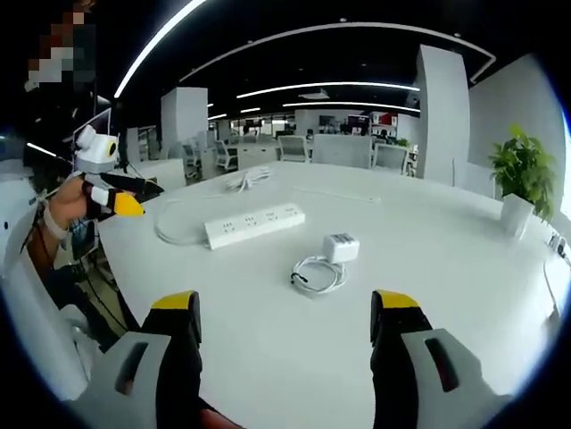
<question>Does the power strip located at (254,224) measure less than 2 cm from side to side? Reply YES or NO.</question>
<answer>NO</answer>
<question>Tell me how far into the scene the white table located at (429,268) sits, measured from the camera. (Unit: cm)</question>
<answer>23.7 cm</answer>
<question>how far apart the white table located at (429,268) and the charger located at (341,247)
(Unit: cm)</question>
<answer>16.8 cm</answer>
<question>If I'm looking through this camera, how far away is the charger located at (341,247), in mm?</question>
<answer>258 mm</answer>
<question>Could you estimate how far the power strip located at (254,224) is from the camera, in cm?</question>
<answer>35.3 cm</answer>
